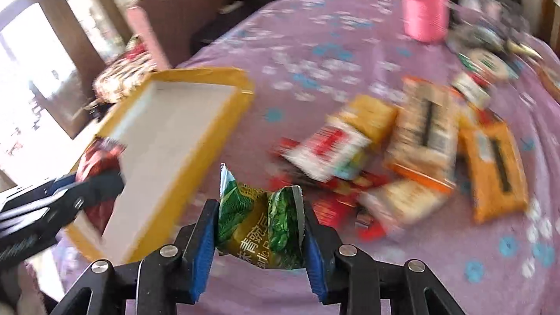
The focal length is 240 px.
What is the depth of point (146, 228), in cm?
20.5
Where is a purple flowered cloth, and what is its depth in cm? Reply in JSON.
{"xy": [313, 53], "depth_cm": 36.1}
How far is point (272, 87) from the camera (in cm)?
35.9
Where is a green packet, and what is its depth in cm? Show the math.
Location: (259, 225)
Endpoints: (219, 214), (304, 219)
Size in the image = √((304 - 219)² + (219 - 214)²) = 85 px
Real size ≈ 3.8 cm
Depth = focal length · real size / size in the image = 240 · 3.8 / 85 = 10.7 cm
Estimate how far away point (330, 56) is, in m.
0.35
